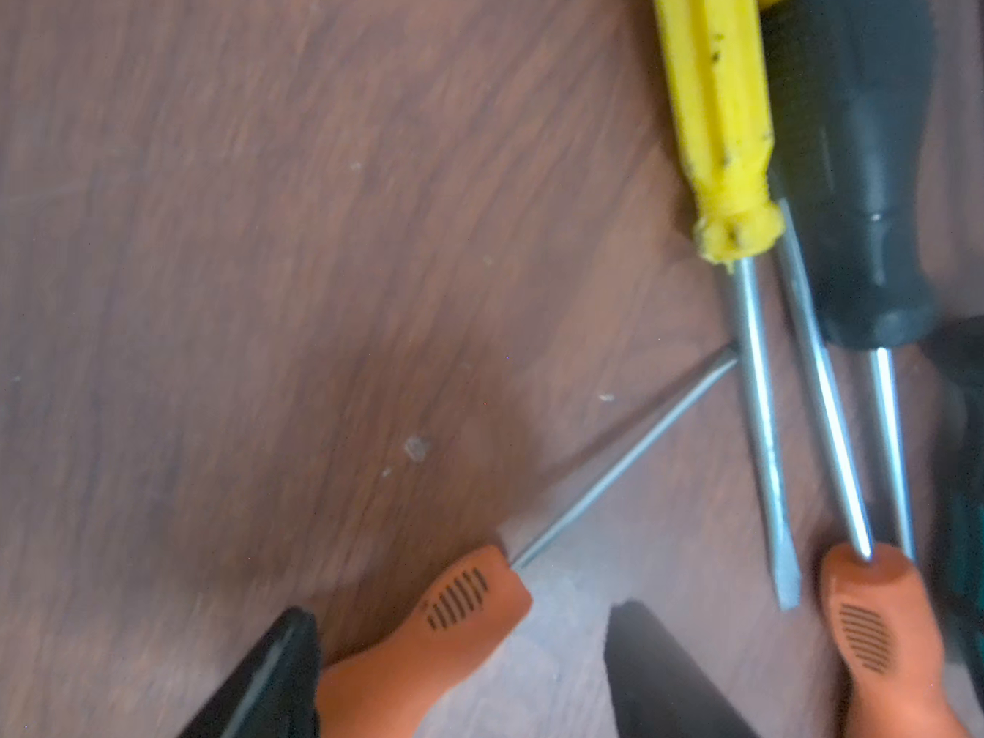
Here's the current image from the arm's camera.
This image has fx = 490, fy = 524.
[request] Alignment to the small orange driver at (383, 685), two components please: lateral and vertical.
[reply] Left: 1.7 cm; down: 1.6 cm.
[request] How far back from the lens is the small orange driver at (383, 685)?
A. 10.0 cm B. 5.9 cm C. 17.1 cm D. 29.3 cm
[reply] A
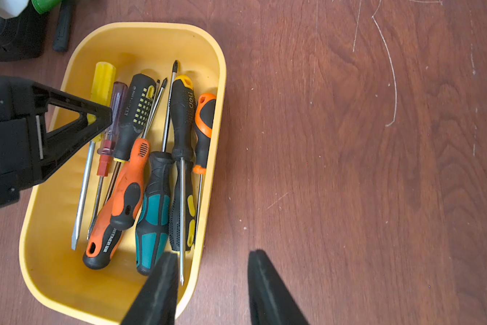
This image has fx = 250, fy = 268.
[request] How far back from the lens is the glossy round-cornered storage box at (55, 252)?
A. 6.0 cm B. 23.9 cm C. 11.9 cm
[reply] B
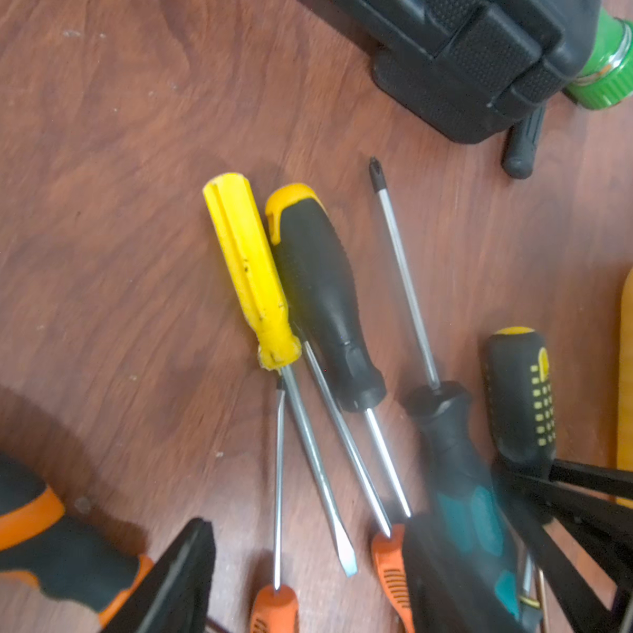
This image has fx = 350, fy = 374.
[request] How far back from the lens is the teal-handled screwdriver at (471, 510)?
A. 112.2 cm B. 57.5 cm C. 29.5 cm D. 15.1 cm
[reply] D
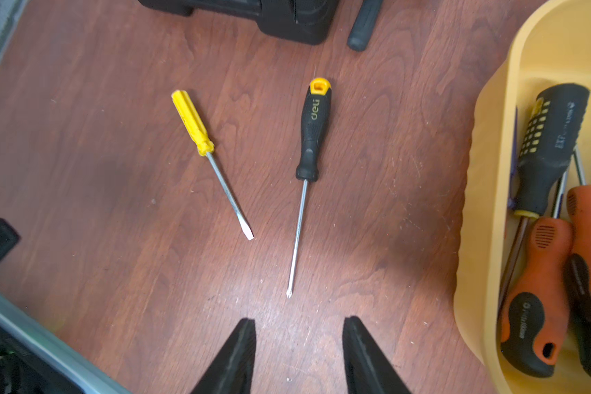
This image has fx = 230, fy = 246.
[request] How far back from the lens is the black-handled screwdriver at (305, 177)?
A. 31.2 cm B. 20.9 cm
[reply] B
